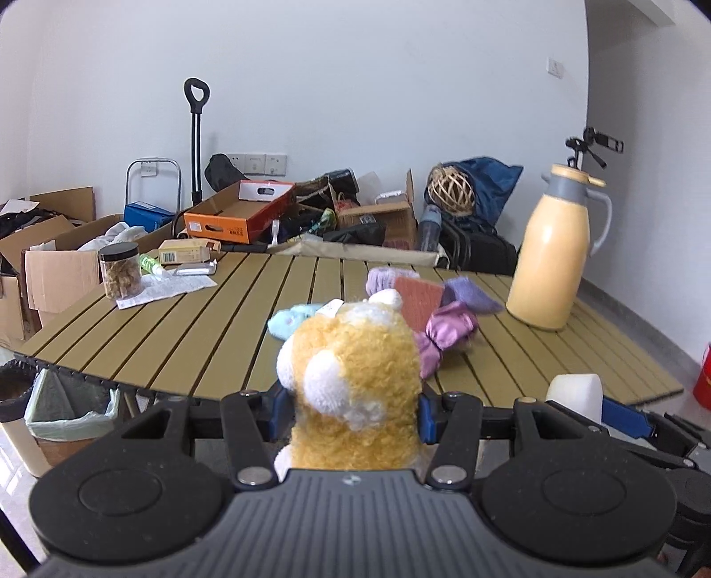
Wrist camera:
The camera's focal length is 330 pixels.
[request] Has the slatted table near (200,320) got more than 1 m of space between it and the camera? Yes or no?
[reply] No
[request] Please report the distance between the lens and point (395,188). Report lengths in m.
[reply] 1.308 m
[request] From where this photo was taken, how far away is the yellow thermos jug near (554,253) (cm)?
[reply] 52.2 cm
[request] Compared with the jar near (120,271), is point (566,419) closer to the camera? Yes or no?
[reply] Yes
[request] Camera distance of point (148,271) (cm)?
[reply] 63.5 cm
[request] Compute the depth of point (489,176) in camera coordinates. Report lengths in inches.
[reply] 44.9 in
